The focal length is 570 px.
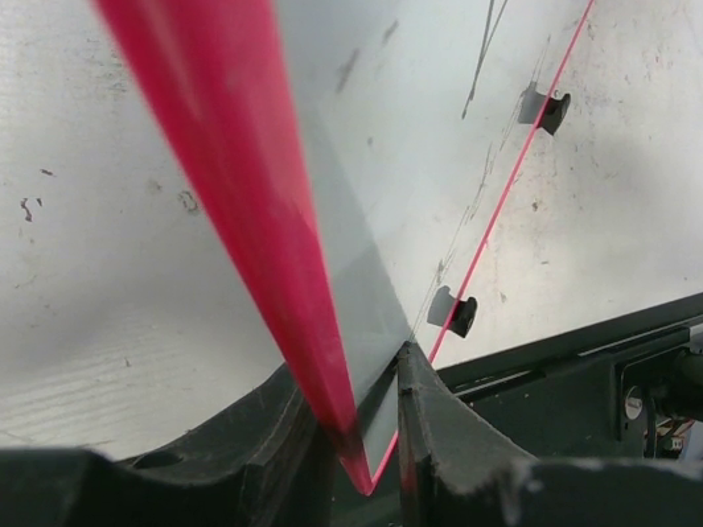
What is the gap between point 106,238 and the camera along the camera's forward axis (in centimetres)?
24.0

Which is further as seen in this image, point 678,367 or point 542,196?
point 678,367

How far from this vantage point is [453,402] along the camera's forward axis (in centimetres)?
9.8

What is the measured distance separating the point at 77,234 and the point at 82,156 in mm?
31

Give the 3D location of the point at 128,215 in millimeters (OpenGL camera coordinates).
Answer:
(-93, 20, -245)

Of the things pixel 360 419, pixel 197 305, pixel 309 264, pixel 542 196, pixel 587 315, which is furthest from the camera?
pixel 587 315

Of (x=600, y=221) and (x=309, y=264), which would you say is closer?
(x=309, y=264)

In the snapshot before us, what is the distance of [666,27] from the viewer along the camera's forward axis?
0.486 m

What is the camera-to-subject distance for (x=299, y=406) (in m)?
0.097

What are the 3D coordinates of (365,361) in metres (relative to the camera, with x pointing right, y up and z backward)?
(0.003, -0.020, -0.115)

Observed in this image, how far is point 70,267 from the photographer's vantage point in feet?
0.765

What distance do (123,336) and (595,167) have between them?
359mm

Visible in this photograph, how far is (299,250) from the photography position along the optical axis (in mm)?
70

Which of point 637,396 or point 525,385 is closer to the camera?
point 525,385

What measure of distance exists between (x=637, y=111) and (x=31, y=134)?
442 mm

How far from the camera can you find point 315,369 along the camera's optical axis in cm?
8.7

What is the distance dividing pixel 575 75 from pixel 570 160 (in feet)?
0.201

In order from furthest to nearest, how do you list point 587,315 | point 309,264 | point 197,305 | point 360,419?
point 587,315
point 197,305
point 360,419
point 309,264

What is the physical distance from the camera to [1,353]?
22.1 cm

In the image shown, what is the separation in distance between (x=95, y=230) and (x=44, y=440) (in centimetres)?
8.6

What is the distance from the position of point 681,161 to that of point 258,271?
0.558 meters

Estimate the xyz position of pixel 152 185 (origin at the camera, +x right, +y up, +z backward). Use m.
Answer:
(-0.084, 0.033, -0.249)

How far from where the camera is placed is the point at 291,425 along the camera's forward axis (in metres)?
0.089
